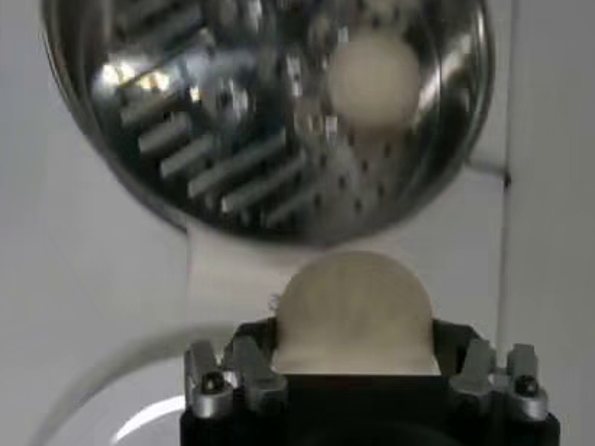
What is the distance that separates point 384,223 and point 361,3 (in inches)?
7.31

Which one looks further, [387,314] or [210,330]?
[210,330]

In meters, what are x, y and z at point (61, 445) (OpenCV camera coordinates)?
(-0.219, 0.206, 0.456)

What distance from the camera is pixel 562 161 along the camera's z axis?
61.4 centimetres

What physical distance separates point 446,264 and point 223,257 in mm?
263

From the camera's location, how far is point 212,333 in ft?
1.632

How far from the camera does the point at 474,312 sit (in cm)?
55.9

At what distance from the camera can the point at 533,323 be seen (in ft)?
1.858

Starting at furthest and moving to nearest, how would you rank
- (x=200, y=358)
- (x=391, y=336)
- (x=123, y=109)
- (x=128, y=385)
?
(x=128, y=385), (x=123, y=109), (x=391, y=336), (x=200, y=358)

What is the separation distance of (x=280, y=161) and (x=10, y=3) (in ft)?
1.157

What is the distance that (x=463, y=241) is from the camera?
0.570 m

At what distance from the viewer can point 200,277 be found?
1.651ft

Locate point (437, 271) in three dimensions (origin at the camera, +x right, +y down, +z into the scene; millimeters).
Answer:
(168, 58, 557)

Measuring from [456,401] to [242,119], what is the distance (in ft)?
0.995

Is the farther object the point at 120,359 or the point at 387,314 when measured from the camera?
the point at 120,359

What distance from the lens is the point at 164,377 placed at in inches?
18.90

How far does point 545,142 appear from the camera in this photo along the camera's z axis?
2.005 ft
